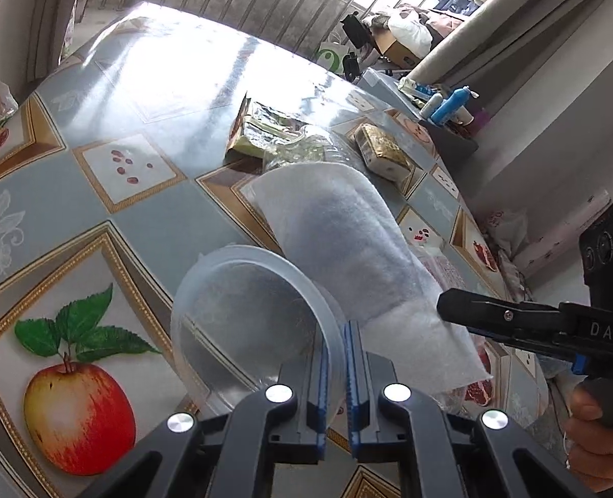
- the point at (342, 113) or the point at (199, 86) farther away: The point at (342, 113)
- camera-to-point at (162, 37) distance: 34 cm
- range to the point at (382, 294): 16 cm
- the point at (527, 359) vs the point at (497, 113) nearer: The point at (527, 359)
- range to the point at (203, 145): 25 cm
